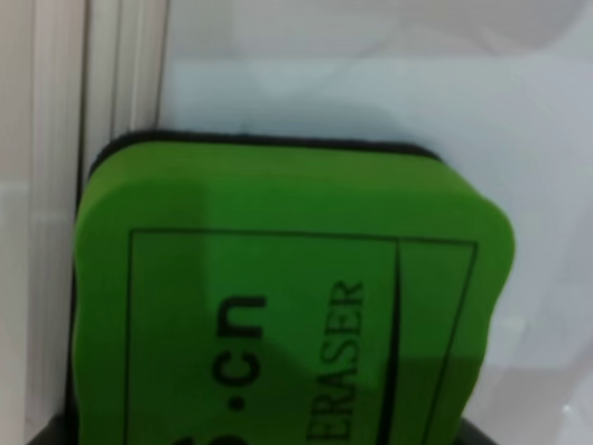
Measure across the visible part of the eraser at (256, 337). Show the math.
Real span ≈ 5.5 cm
Opposite edges: (73, 333), (486, 343)
Apparent span = √((486 − 73)² + (343 − 333)²) = 413 px
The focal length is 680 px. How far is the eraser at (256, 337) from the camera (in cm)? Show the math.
Depth = focal length × real span / apparent span = 680 × 5.5 / 413 = 9.1 cm
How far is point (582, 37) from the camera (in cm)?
9.8
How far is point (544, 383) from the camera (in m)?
0.133
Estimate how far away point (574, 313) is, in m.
0.125
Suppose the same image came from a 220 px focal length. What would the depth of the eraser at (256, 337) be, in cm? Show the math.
Depth = focal length × real span / apparent span = 220 × 5.5 / 413 = 2.9 cm
